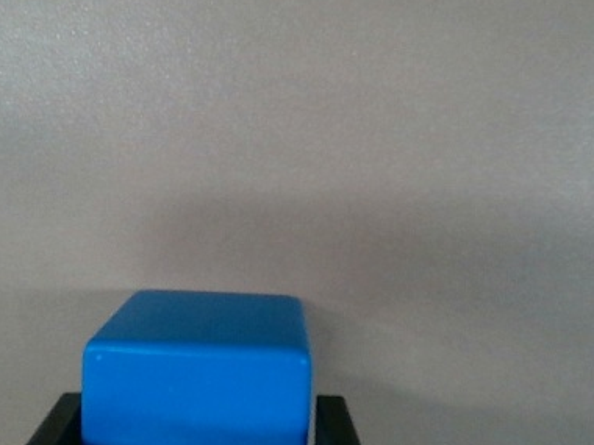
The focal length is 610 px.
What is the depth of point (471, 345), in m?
0.17
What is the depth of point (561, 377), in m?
0.17
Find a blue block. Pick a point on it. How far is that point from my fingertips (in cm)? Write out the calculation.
Where the fingertips would meet: pixel (207, 427), depth ≈ 16.4 cm
Blue block: pixel (197, 377), depth ≈ 13.1 cm
Ahead = object depth − fingertip depth = 13.1 − 16.4 = -3.3 cm
Right of the fingertips ≈ 0.0 cm
Down from the fingertips ≈ -2.3 cm
Straight-line distance = √(ahead² + right² + down²) = √((-3.3)² + 0.0² + (-2.3)²) = 4.0 cm
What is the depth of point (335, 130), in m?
0.17
